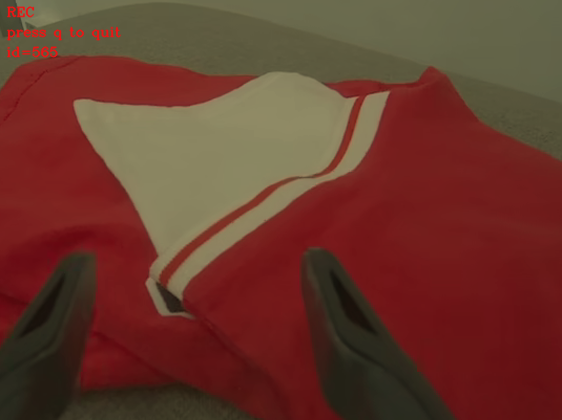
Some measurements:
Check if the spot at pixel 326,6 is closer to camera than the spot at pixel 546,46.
no
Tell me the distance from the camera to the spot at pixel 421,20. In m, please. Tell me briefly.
I'd say 0.509 metres.
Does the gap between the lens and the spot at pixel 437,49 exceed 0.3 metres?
yes
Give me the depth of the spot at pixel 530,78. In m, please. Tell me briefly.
0.473 metres.
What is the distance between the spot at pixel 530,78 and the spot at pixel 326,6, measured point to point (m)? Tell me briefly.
Best guess: 0.216 metres.
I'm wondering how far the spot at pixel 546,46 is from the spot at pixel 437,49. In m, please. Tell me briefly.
It's about 0.093 metres.
